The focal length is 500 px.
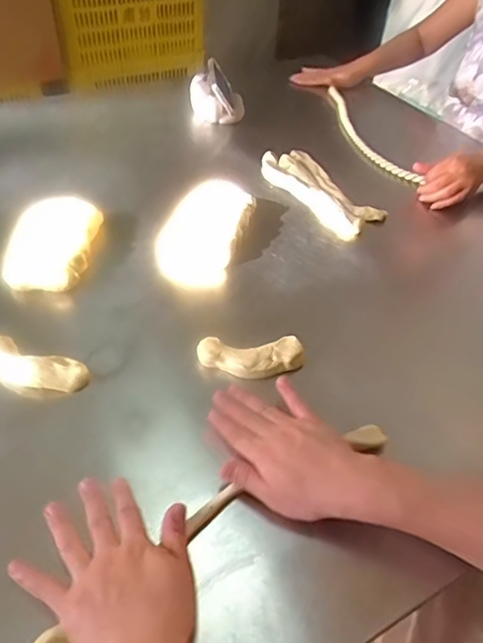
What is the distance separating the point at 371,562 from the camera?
0.47m

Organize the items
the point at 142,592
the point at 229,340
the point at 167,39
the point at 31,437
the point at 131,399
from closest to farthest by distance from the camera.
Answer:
the point at 142,592
the point at 31,437
the point at 131,399
the point at 229,340
the point at 167,39

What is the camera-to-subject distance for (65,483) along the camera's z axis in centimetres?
52.7

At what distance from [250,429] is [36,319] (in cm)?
35.8

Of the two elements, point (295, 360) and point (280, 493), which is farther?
point (295, 360)

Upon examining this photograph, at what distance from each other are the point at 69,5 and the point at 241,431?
174.1 cm

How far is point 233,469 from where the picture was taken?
50.8 centimetres

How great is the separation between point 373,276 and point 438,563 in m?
0.46

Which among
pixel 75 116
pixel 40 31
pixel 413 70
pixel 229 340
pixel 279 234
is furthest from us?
pixel 40 31

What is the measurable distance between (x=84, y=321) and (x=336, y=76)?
897mm

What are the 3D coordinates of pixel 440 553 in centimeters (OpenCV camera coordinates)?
(18.7, 21.8, 46.8)

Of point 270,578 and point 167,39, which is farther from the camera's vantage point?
point 167,39

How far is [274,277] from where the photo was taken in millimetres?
762

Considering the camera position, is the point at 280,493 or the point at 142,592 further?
the point at 280,493

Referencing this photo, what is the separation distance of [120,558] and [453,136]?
1129 millimetres

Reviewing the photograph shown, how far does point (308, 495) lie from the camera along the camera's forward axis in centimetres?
47.4

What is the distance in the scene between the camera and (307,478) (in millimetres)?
479

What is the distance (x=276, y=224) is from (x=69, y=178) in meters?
0.38

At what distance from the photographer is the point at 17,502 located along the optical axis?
505 millimetres

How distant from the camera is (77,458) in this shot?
21.68 inches

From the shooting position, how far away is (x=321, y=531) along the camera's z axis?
0.49 metres

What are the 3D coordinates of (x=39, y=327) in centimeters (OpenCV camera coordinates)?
(-28.3, 0.9, 69.9)

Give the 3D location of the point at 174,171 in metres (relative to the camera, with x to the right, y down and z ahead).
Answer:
(-0.120, -0.270, 0.898)
